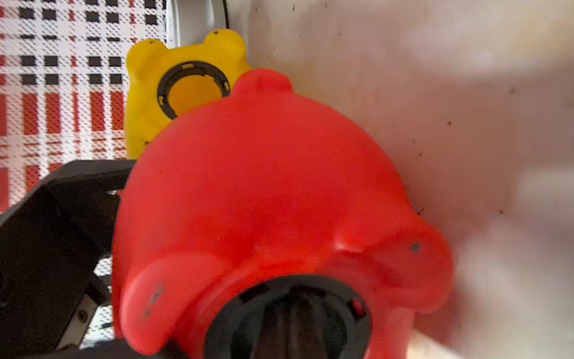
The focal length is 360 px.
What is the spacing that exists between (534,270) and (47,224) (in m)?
0.186

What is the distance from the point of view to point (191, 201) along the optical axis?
0.277ft

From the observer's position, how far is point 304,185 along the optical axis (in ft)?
0.295

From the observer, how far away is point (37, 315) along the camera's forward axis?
148 millimetres

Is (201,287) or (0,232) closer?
(201,287)

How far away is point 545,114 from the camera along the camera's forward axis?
0.086 metres

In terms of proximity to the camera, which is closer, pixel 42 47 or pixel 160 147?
pixel 160 147

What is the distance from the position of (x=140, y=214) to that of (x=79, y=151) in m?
0.656

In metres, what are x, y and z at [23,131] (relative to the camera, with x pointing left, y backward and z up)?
(0.462, -0.616, 0.081)

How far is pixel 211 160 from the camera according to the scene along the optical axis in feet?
0.303

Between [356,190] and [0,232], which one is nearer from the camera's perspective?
[356,190]

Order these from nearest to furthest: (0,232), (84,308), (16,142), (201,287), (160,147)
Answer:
1. (201,287)
2. (160,147)
3. (0,232)
4. (84,308)
5. (16,142)

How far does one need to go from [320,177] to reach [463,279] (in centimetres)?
6.2

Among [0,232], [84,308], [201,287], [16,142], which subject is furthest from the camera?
[16,142]

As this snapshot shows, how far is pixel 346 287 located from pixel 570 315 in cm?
5.3

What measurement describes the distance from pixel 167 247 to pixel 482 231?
0.293 feet

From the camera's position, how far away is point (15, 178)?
0.614 metres

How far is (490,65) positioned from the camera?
0.316ft

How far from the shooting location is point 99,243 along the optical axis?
0.190 meters

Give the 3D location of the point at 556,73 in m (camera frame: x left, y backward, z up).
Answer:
(-0.063, -0.082, 0.023)

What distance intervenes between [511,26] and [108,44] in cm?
73.1

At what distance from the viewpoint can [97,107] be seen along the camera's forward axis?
65.8 centimetres

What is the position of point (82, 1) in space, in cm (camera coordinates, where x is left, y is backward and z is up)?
(39.1, -64.4, 31.8)
